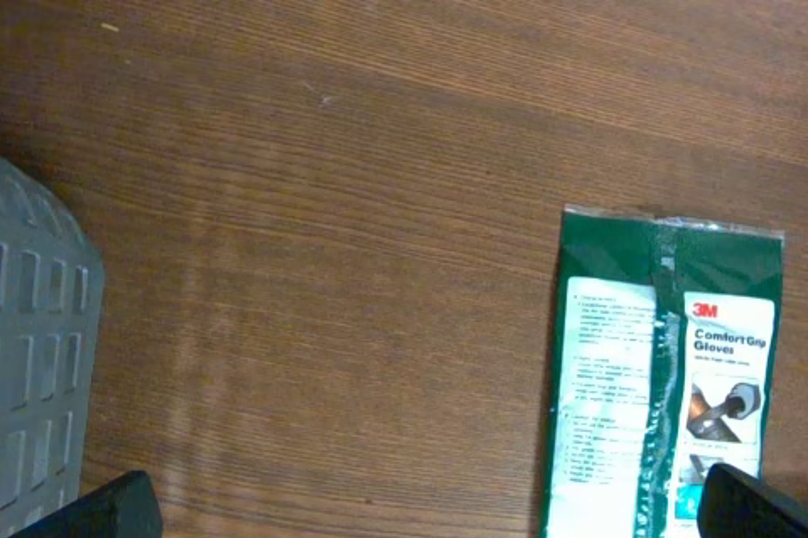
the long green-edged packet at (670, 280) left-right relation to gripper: right
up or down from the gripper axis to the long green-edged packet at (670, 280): down
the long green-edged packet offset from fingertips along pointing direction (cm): 22.9
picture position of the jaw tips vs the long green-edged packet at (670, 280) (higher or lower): lower
